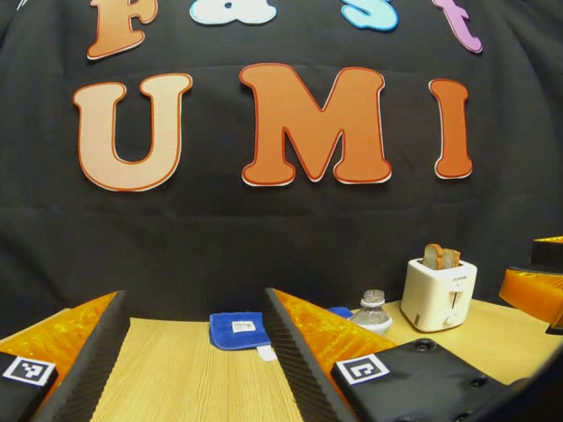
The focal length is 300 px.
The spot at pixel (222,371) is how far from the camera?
18.2 inches.
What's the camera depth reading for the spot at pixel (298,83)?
23.6 inches.
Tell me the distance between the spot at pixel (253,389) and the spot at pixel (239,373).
2.5 inches.
